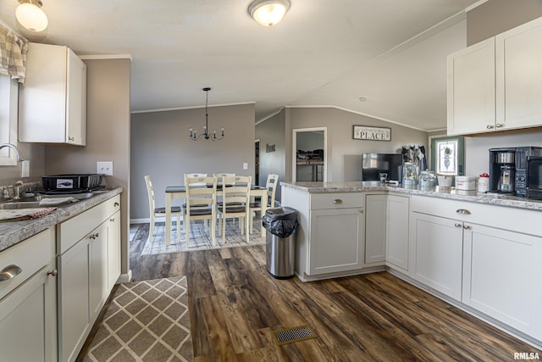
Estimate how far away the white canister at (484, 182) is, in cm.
213.3
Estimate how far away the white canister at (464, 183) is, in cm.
224.8
